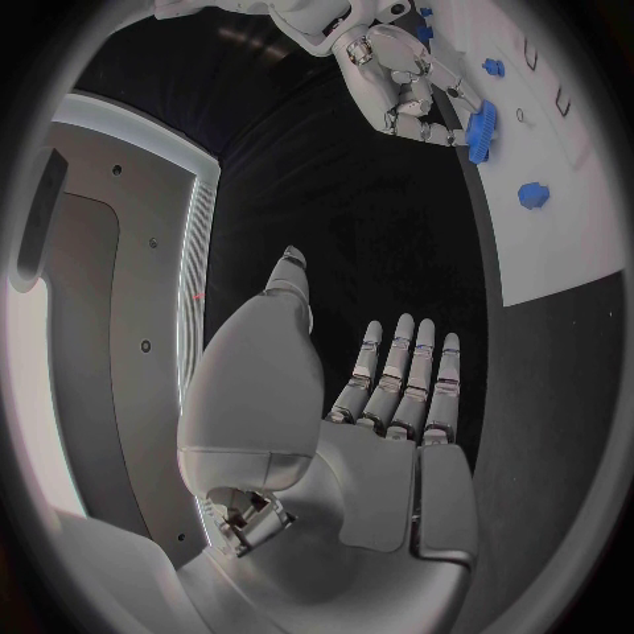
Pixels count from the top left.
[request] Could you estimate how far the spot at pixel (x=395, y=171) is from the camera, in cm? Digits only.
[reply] 56.0
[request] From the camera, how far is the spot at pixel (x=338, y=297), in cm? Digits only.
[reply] 66.2
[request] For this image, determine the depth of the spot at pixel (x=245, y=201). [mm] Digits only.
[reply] 1077
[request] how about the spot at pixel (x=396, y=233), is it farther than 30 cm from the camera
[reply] yes
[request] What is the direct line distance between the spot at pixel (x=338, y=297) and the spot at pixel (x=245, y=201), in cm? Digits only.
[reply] 92.5
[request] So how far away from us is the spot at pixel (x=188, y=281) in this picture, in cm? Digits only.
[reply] 120.2
